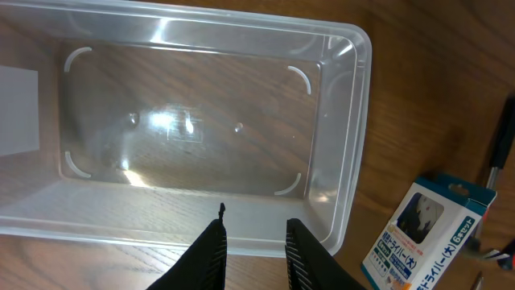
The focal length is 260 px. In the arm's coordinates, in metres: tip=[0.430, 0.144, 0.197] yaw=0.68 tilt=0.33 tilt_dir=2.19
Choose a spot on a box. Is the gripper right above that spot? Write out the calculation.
Box: at (444, 205)
Spot straight below the gripper: (252, 156)
Gap right in the image ≈ 0.184 m
Gap up in the image ≈ -0.040 m
Image right, in the arm's axes = (cos(yaw), sin(yaw)) = (cos(0.68), sin(0.68)) = (0.778, 0.629)
Image up, in the arm's axes = (-sin(yaw), cos(yaw)) = (-0.629, 0.778)
Move = gap right × image right + gap up × image up = 0.184 × (0.778, 0.629) + (-0.040) × (-0.629, 0.778) = (0.168, 0.085) m
Goal = tip + move = (0.430, 0.144) + (0.168, 0.085) = (0.598, 0.229) m
Distance to move = √(0.168² + 0.085²) = 0.188 m
Lined up (within 0.02 m)? 0.188 ≥ 0.02, so no
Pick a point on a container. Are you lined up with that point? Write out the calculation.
Container: at (183, 109)
Spot straight below the gripper: (252, 156)
Gap right in the image ≈ -0.078 m
Gap up in the image ≈ 0.053 m
Image right, in the arm's axes = (cos(yaw), sin(yaw)) = (cos(0.68), sin(0.68)) = (0.778, 0.629)
Image up, in the arm's axes = (-sin(yaw), cos(yaw)) = (-0.629, 0.778)
Move = gap right × image right + gap up × image up = -0.078 × (0.778, 0.629) + 0.053 × (-0.629, 0.778) = (-0.094, -0.008) m
Goal = tip + move = (0.430, 0.144) + (-0.094, -0.008) = (0.336, 0.136) m
Distance to move = √((-0.094)² + (-0.008)²) = 0.094 m
Lined up (within 0.02 m)? 0.094 ≥ 0.02, so no
